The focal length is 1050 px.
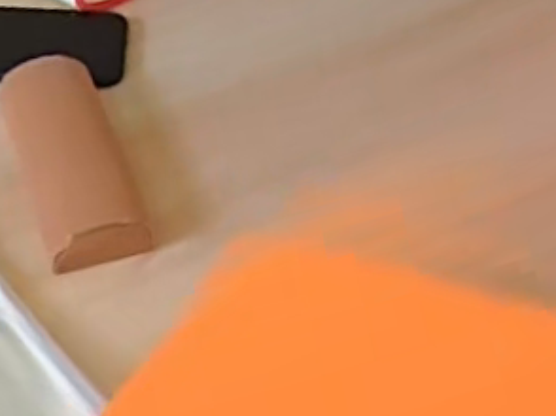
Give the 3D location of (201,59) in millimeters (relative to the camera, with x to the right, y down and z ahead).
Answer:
(-57, -111, 784)

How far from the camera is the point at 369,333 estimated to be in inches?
18.56

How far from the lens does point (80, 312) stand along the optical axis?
0.620 m

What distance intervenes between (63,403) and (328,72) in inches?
13.02

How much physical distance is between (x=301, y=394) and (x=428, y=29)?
0.439 metres

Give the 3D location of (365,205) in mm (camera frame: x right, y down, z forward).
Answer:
(56, -2, 678)

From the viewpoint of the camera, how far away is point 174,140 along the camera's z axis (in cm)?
72.7

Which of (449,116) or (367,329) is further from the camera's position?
(449,116)

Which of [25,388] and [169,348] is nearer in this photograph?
[169,348]

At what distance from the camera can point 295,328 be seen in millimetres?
479

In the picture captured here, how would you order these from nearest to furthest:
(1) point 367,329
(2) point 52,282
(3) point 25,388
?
(1) point 367,329
(3) point 25,388
(2) point 52,282

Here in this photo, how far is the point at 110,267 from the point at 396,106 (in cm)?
23.4

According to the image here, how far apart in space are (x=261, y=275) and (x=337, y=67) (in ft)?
1.033

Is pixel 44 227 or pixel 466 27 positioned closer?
pixel 44 227

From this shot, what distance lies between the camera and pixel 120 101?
75.0 centimetres

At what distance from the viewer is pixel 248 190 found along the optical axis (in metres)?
0.699

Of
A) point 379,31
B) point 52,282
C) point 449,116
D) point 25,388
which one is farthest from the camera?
point 379,31

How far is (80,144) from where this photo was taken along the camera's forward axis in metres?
0.681

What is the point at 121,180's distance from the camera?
0.669m

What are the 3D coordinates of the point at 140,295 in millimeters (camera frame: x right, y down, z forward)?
(-83, 53, 636)

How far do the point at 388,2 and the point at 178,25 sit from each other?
17.2 centimetres

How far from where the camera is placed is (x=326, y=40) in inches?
31.75

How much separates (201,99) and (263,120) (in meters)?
0.050
